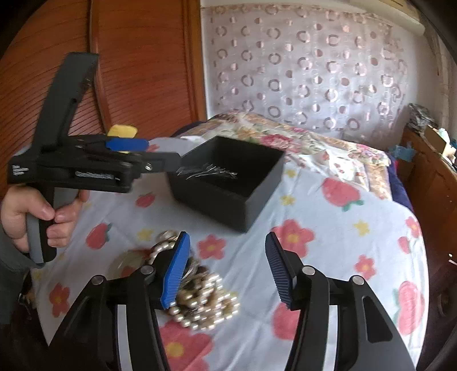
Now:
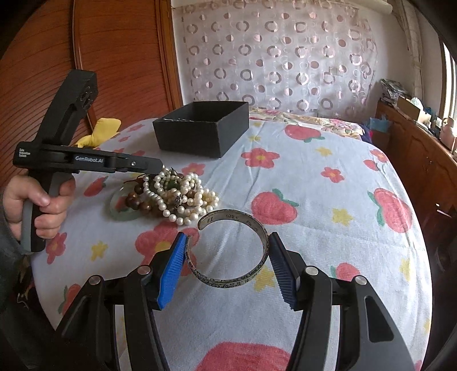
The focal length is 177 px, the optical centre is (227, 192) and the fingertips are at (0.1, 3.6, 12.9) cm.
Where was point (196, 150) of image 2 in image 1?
[218, 214]
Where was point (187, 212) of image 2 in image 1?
[203, 319]
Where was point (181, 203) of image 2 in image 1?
[196, 312]
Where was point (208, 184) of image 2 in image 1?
[228, 278]
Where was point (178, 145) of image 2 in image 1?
[197, 204]
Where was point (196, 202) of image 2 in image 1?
[214, 312]
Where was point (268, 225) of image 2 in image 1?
[287, 341]
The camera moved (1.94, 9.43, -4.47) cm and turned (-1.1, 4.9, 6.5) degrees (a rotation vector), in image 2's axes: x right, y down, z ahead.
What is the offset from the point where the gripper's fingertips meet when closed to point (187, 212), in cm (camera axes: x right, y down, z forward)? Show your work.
In image 1: (203, 319)
Lens distortion: too large to triangulate
Depth ≈ 16.7 cm
Right of the camera = (x - centre x) * depth / focal length = (187 - 227) * 16.7 / 177 = -3.8 cm
Down from the camera = (y - centre y) * depth / focal length = (212 - 192) * 16.7 / 177 = 1.9 cm
Offset = (right, down, depth) - fingertips = (-3.8, 1.9, 16.7) - (0.1, 3.6, 12.9) = (-3.9, -1.7, 3.8) cm
Between the fingers? no
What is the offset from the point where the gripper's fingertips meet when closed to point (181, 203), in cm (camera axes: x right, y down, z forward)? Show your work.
In image 1: (196, 312)
Lens distortion: too large to triangulate
Depth ≈ 16.7 cm
Right of the camera ≈ -4.5 cm
Down from the camera ≈ 1.0 cm
Offset = (right, down, depth) - fingertips = (-4.5, 1.0, 16.7) - (0.1, 3.6, 12.9) = (-4.6, -2.6, 3.8) cm
Between the fingers? no
